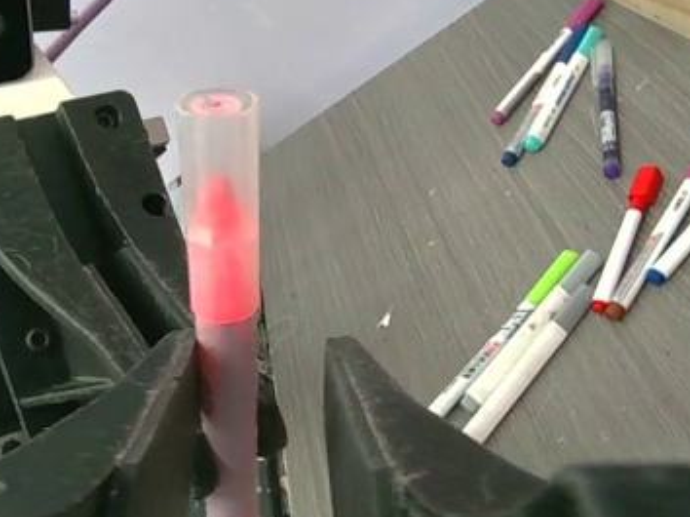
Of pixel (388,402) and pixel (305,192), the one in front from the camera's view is pixel (388,402).
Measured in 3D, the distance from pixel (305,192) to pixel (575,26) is 269mm.
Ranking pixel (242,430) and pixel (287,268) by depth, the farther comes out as pixel (287,268).
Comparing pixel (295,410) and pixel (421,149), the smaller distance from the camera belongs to pixel (295,410).
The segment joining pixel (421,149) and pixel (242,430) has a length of 532mm.
